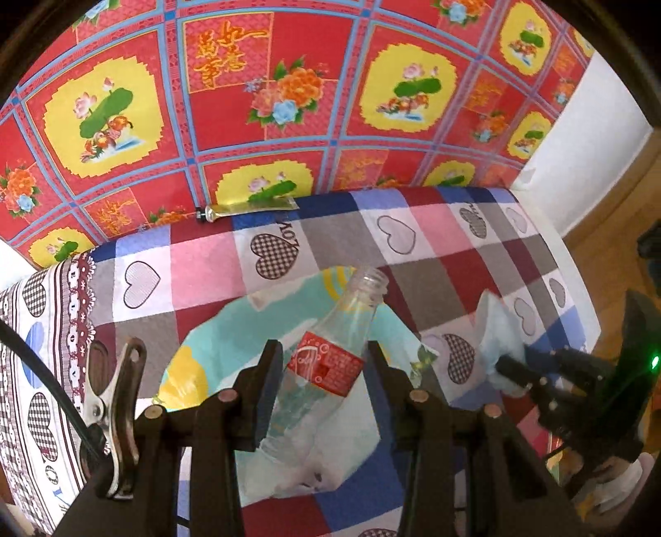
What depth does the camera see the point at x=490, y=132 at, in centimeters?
Its depth is about 26.6 cm.
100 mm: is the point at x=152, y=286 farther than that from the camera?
Yes.
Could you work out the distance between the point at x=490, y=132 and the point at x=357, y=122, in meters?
My estimate is 0.230 m.
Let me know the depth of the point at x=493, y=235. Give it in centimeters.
32.3 cm, roughly.
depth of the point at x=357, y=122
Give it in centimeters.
Somewhere near 22.3 cm.
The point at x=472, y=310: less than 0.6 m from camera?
Yes.
